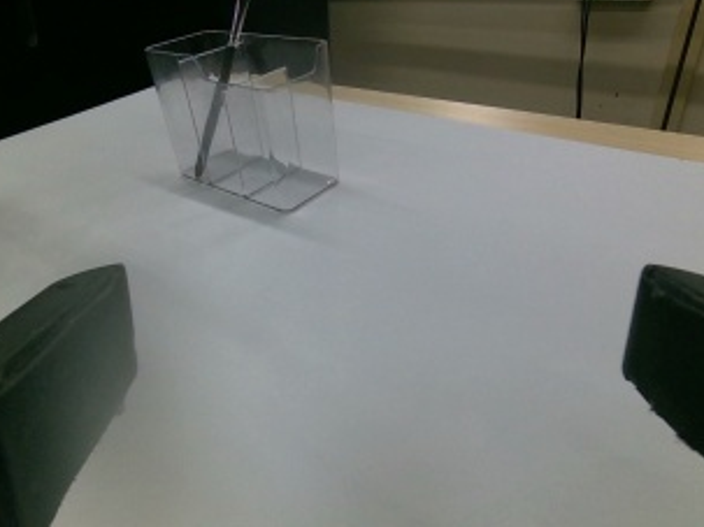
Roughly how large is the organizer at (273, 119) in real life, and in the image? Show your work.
Physical size: about 11.3 cm
Edges: (237, 42), (248, 195)
Size in pixels = sqrt((248 - 237)^2 + (195 - 42)^2) = 153 px
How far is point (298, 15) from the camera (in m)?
1.283
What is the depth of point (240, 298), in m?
0.272
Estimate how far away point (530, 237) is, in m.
0.291
